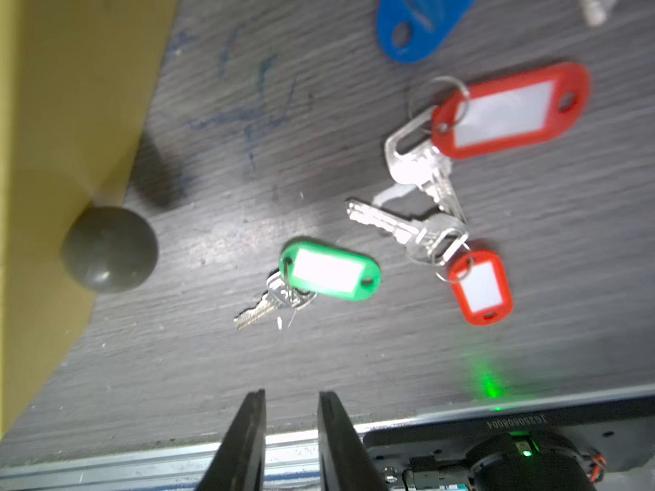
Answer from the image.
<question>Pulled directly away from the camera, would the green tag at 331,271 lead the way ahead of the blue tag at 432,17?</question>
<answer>Yes.</answer>
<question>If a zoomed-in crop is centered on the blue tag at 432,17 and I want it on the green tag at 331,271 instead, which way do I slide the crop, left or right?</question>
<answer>Left.</answer>
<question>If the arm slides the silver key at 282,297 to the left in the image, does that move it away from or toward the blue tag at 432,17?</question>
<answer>Away from.</answer>
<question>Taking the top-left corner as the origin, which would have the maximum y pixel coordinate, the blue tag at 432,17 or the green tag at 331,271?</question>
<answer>The green tag.</answer>
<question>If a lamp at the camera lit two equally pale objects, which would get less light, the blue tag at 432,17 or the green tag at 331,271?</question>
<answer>The green tag.</answer>
